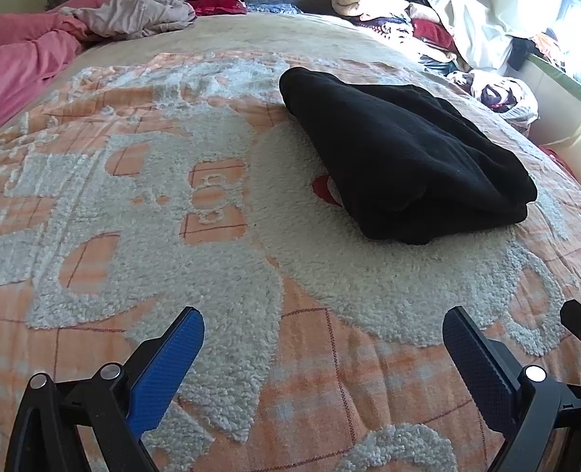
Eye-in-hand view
**Question:** From where this photo was taken, how far away is the point at 534,225, in inches?
**Answer:** 9.3 inches

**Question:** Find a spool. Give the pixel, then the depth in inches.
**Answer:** There isn't a spool in this view.

**Question:** Okay, the point at 326,318 versus the point at 85,169: which one's closer to the camera?
**Answer:** the point at 326,318

**Question:** Where in the image do you see the black fleece garment, and how far from the camera (in inches)?
**Answer:** 399,151, 6.8 inches

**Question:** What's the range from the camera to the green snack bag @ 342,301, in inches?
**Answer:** The camera can't see the green snack bag from here.

